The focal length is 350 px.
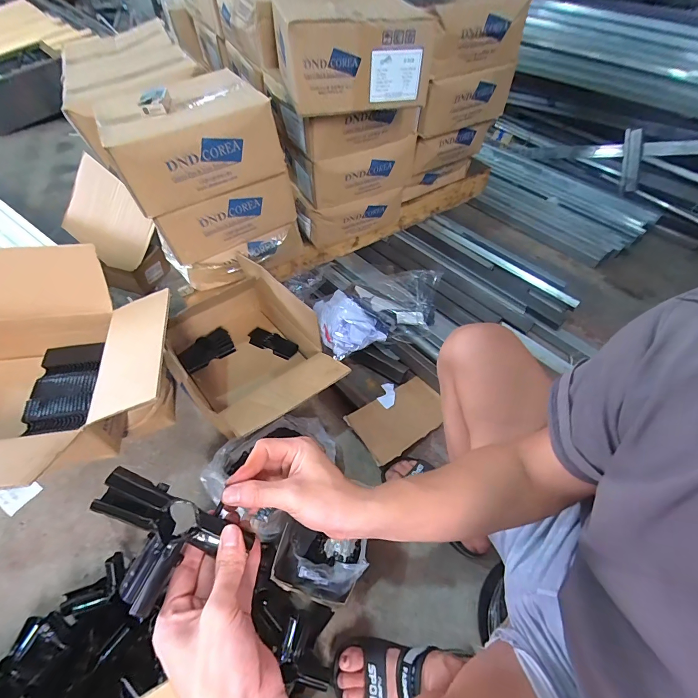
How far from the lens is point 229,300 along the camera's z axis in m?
0.936

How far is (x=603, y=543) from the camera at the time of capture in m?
0.308

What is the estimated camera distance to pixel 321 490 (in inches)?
12.51

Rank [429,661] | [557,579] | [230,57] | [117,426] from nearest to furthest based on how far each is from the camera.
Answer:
[557,579] → [429,661] → [117,426] → [230,57]

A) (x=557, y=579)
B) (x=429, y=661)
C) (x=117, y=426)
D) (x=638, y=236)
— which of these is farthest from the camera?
(x=638, y=236)

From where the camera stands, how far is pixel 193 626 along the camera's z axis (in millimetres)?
255

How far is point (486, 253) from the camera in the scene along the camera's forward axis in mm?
1185

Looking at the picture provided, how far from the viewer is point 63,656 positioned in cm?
54.7

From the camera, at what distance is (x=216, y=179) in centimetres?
69.8

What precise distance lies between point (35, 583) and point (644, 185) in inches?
99.30

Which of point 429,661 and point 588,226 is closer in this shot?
point 429,661

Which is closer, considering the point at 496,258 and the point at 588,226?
the point at 496,258

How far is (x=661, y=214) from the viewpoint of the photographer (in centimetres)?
150.3

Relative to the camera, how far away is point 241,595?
0.296 m

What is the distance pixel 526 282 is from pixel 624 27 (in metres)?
1.811

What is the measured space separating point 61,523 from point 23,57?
2313mm

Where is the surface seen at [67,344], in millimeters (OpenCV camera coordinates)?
(-627, -11, 770)

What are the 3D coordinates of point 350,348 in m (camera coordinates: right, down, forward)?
(0.003, -0.002, 0.910)

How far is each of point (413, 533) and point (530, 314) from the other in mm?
904

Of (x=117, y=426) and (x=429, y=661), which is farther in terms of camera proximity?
(x=117, y=426)

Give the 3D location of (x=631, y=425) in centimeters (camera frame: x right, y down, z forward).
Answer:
(21.5, 5.8, 26.3)

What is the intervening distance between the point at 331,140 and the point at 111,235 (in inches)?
28.72

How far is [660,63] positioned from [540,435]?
2.443m
